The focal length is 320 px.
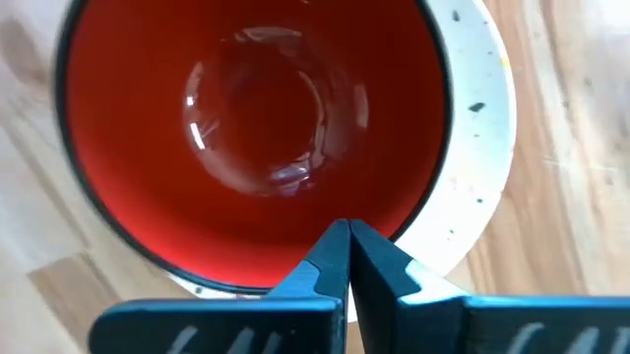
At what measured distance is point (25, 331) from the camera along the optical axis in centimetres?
19.0

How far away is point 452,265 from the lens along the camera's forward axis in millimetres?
183

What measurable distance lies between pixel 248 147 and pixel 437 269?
125 mm

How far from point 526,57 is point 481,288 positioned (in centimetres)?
12.9

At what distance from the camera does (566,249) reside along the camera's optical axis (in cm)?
18.3

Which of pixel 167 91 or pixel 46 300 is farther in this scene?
pixel 46 300

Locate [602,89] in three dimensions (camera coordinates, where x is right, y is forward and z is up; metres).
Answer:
(0.145, 0.163, 0.045)

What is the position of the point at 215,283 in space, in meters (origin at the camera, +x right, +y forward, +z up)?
(-0.045, 0.135, -0.045)

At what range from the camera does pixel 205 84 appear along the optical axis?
0.156 m

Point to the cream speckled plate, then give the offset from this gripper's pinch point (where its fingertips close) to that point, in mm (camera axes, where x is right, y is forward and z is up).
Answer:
(483, 108), offset (70, 50, 53)

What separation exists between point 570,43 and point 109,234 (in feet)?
0.859

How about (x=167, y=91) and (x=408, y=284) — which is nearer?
(x=408, y=284)

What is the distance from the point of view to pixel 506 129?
0.522 ft

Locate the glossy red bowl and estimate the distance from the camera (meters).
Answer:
[255,138], 0.166 meters

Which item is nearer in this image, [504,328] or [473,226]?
[504,328]

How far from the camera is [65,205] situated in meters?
0.173

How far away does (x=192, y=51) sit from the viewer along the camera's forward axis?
14.8 centimetres

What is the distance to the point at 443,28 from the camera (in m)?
0.152

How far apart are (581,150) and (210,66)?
19.8 centimetres
